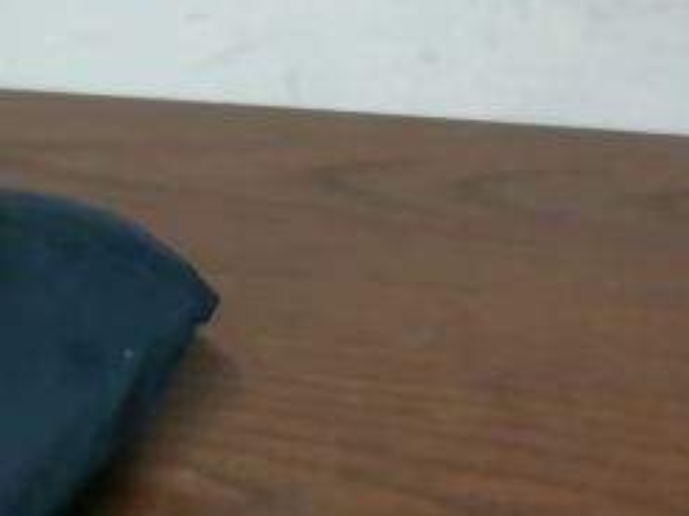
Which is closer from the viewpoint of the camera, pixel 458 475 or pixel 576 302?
pixel 458 475

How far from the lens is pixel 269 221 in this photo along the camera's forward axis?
19.24 inches

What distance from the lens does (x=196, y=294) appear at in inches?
12.00

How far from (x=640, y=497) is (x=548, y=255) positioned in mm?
167

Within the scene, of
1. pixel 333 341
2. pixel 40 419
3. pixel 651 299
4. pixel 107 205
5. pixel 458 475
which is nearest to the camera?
pixel 40 419

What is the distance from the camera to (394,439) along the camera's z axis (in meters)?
0.352

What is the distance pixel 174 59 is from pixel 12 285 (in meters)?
0.347

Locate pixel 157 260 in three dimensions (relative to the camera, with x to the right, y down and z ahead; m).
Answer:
(-0.062, 0.001, 0.304)

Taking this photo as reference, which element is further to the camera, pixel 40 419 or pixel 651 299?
pixel 651 299

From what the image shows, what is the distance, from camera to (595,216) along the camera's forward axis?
20.11 inches

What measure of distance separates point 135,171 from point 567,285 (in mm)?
256

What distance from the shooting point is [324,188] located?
1.724 ft

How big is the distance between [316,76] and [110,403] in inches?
14.86

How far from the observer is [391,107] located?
0.611 metres

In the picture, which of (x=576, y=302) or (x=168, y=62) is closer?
(x=576, y=302)

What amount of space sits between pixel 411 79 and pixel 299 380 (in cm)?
28.6

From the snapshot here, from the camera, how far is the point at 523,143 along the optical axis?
59.0 centimetres

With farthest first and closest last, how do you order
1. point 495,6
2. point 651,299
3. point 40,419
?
point 495,6, point 651,299, point 40,419

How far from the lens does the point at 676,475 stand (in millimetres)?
343

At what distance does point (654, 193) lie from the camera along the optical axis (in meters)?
0.537

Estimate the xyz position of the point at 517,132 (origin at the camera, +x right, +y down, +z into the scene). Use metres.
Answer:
(0.116, -0.084, 0.603)

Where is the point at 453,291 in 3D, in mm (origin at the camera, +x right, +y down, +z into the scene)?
(53, 16, 441)

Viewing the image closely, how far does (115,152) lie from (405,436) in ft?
0.952
